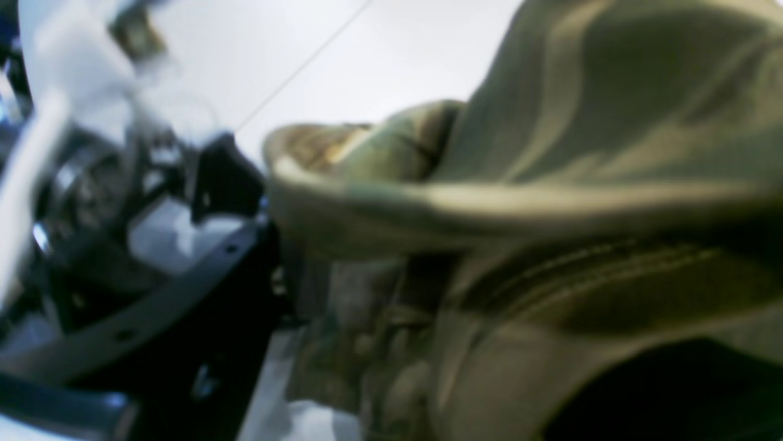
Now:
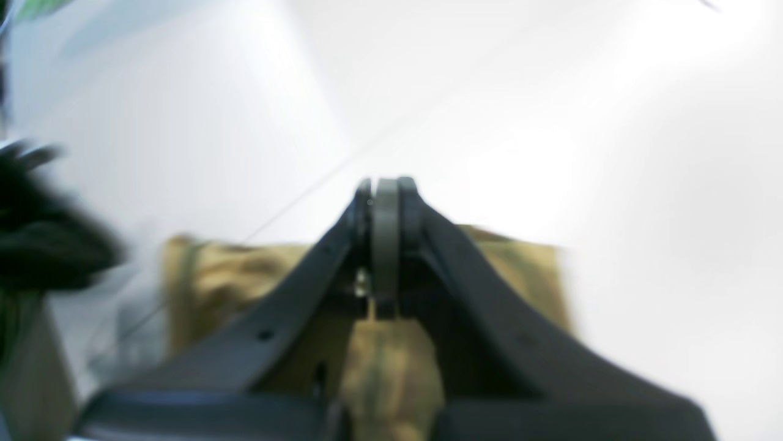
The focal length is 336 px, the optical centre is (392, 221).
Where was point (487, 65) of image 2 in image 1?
out of view
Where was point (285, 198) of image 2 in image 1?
[289, 63]
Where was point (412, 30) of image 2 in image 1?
out of view
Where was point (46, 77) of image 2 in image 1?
out of view
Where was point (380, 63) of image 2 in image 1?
out of view
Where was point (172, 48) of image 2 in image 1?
out of view
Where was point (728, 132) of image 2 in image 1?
out of view
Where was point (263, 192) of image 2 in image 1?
[264, 59]
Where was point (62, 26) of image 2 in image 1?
out of view
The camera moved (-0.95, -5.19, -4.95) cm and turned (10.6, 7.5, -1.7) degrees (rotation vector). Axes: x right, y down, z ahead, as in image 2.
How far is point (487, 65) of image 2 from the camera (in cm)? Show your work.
In image 1: out of view, so can't triangulate
Depth by eye: about 32.9 cm
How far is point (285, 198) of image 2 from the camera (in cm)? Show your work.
In image 1: (289, 63)
Lens distortion: small
Corrected for the turn = (289, 63) rotated by (-10.6, -7.5, 1.7) degrees = (251, 125)
Shift in y = 125 - 198 = -73 px
Pixels from centre = 125 - 221 = -96 px
Depth = (focal length * move down - pixels from centre * move ahead) / shift = (336 * (-5.19) - (-96) * (-4.95)) / (-73) = (-1743.84 - 475.2) / (-73) = -2219.04 / (-73) = 30.4 cm
